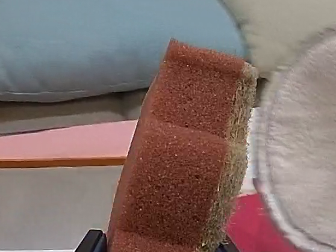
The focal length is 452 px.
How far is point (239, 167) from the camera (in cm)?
12.9
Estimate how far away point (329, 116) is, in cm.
22.0
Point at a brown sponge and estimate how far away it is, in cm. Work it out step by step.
Location: (183, 164)
Edges: (115, 197), (223, 224)
Size in pixels = sqrt((223 - 115)^2 + (224 - 197)^2) = 111 px
Real size: about 3.2 cm
Depth = focal length * real size / size in pixels = 452 * 3.2 / 111 = 13.0 cm
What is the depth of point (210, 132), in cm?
13.2
